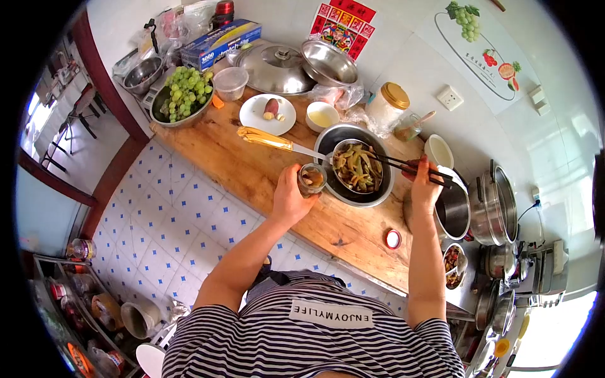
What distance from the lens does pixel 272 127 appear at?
55.0cm

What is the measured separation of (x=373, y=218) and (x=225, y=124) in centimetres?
54.4

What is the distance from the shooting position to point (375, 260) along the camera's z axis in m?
0.548

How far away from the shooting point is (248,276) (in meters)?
0.330

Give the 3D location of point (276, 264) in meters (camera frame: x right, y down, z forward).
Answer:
(-0.252, 0.468, 1.275)

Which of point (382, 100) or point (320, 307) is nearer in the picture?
point (320, 307)

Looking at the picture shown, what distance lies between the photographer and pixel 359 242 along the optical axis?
54.9 centimetres

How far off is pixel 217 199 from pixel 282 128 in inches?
37.00

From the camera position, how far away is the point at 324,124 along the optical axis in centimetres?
57.0

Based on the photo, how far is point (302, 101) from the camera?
614 mm

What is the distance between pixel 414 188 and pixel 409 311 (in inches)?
10.01

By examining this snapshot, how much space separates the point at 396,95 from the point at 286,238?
3.689 ft

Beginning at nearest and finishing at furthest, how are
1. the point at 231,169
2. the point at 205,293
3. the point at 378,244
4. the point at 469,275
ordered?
the point at 205,293
the point at 231,169
the point at 378,244
the point at 469,275

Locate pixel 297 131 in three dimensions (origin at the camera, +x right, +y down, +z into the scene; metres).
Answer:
(-0.047, -0.208, 0.586)

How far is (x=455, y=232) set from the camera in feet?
1.946

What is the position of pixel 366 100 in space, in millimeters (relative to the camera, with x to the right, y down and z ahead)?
(222, -399, 704)

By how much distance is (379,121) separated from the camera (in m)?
0.665

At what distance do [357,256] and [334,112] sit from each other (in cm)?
45.0

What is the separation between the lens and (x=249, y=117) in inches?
20.98

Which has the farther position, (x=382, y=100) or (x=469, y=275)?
(x=469, y=275)

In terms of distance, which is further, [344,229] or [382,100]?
[382,100]

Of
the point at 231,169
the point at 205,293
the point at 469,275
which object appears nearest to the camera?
the point at 205,293

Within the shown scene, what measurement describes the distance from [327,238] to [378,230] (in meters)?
0.172
